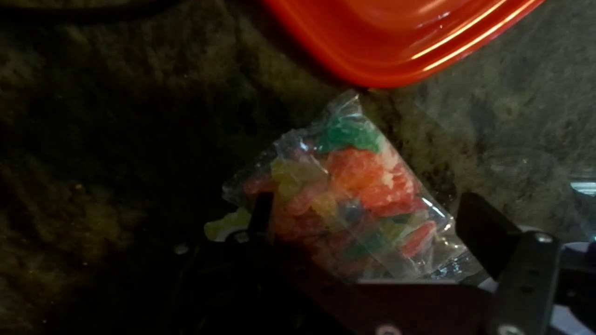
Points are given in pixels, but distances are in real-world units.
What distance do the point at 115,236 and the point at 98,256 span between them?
0.02 meters

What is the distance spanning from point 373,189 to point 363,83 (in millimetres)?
55

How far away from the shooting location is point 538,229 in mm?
225

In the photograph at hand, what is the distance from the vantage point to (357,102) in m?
0.16

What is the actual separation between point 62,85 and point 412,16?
0.535 feet

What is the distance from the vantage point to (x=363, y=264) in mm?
204

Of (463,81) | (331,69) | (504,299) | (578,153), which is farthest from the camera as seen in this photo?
(578,153)

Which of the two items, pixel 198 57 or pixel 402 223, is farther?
pixel 402 223

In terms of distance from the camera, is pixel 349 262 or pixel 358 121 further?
pixel 349 262

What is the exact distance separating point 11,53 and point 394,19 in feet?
0.56

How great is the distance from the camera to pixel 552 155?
0.20 m

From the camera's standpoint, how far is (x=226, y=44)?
0.16 meters

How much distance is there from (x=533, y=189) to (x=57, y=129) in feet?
0.88

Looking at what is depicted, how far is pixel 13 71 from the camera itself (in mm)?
154

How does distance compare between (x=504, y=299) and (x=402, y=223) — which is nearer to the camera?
(x=504, y=299)

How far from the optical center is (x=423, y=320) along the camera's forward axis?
83 millimetres

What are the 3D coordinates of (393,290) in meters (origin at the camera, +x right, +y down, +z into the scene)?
(0.026, 0.033, 0.094)

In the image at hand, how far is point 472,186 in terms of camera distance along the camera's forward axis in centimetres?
20.5

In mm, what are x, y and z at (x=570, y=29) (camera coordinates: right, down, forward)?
(131, -68, 166)

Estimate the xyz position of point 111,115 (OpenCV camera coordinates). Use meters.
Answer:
(-0.092, -0.026, 0.167)

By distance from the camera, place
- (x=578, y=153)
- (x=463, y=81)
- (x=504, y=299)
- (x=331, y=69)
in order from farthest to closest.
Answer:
(x=578, y=153), (x=463, y=81), (x=331, y=69), (x=504, y=299)

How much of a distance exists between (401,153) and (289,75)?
0.08m

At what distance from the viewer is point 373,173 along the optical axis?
174mm
